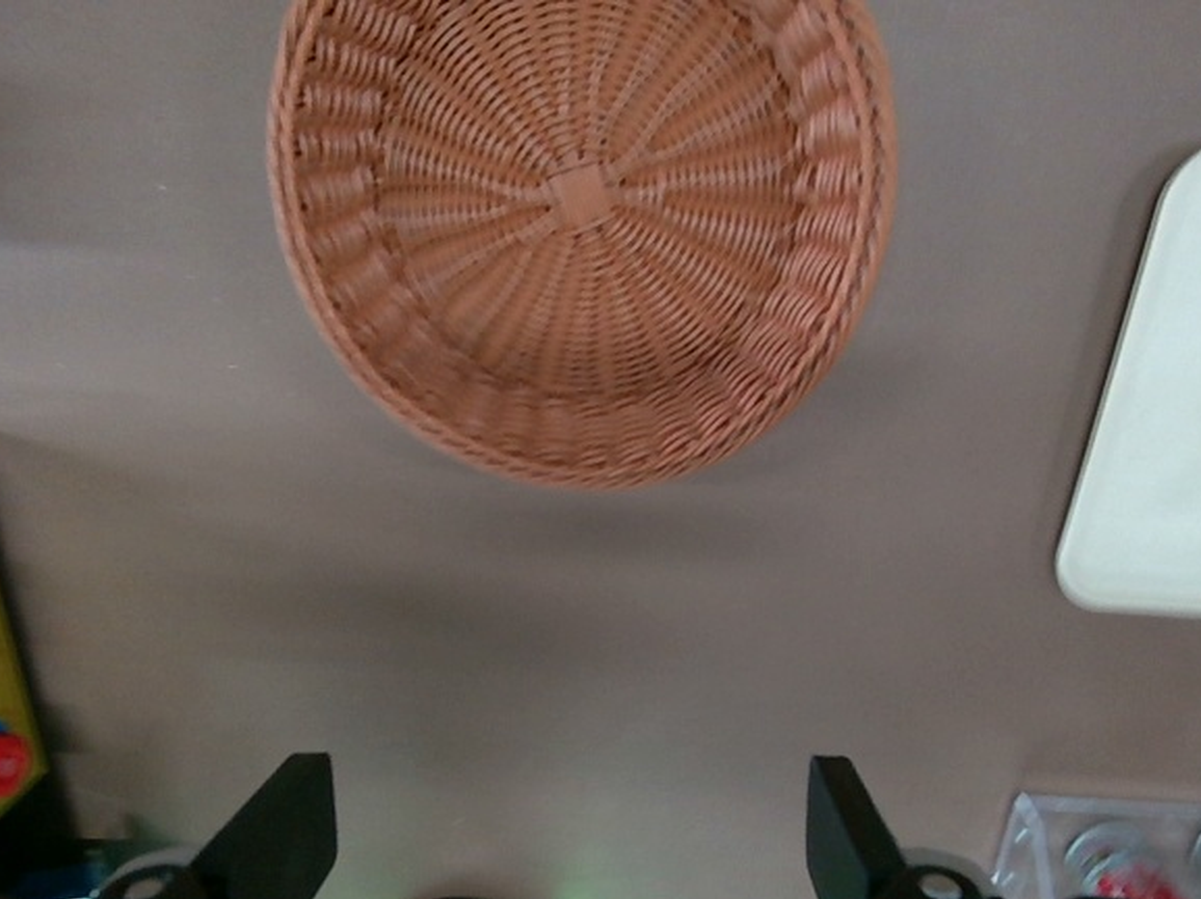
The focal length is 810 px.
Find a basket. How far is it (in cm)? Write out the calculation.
Position in the image: (582, 227)
Endpoints: (283, 243), (884, 243)
Apparent size = 884 − 283 = 601 px
Actual size ≈ 28.8 cm
Distance from the camera = focal length × actual size / apparent size = 810 × 28.8 / 601 = 38.8 cm
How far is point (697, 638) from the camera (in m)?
0.530
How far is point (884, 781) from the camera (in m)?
0.569
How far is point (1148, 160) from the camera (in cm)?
41.1
